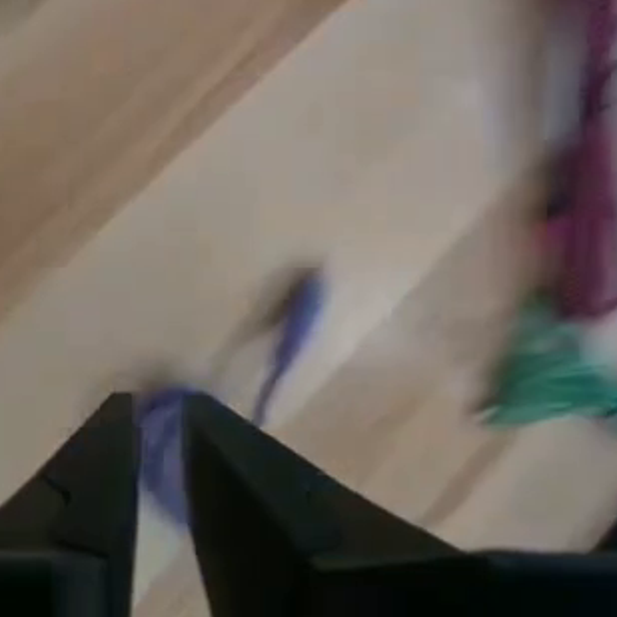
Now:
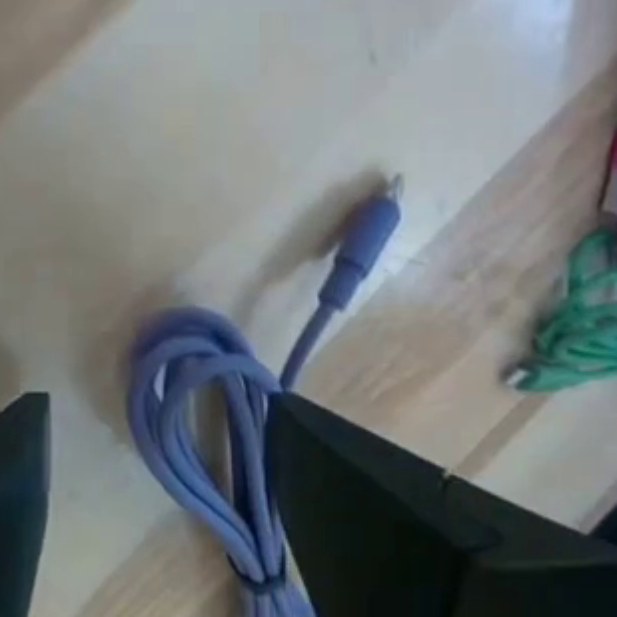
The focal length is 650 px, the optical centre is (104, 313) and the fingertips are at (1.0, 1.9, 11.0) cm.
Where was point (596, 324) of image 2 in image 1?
[548, 370]
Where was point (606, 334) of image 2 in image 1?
[557, 378]
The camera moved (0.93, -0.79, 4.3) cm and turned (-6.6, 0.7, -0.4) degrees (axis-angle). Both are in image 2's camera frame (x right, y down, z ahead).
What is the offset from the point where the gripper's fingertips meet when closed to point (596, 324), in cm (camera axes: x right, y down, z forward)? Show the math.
In image 1: (548, 370)
Lens distortion: small
Corrected for the turn = (548, 370) rotated by (6.6, -0.7, 0.4) degrees = (535, 298)
Parallax in x = 535 - 596 = -61 px
Pixels from centre = 535 - 104 = 431 px
Depth = (focal length * move right - pixels from centre * move ahead) / parallax = (650 * 0.93 - 431 * 4.3) / (-61) = (604.5 - 1853.3) / (-61) = -1248.8 / (-61) = 20.5 cm
Right of the camera ≈ 15.7 cm
Down from the camera ≈ 0.3 cm
From the fingertips = (right, down, depth) - fingertips = (15.7, 0.3, 20.5) - (1.0, 1.9, 11.0) = (14.7, -1.6, 9.5) cm
Between the fingers? no
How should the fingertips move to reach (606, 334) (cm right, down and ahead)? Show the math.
In image 1: (557, 378)
Lens distortion: small
Corrected for the turn = (557, 378) rotated by (6.6, -0.7, 0.4) degrees = (543, 306)
Parallax in x = 543 - 606 = -63 px
Pixels from centre = 543 - 104 = 439 px
Depth = (focal length * move right - pixels from centre * move ahead) / parallax = (650 * 0.93 - 439 * 4.3) / (-63) = (604.5 - 1887.7) / (-63) = -1283.2 / (-63) = 20.4 cm
Right of the camera ≈ 16.0 cm
Down from the camera ≈ 0.7 cm
From the fingertips = (right, down, depth) - fingertips = (16.0, 0.7, 20.4) - (1.0, 1.9, 11.0) = (15.0, -1.2, 9.4) cm
Between the fingers? no
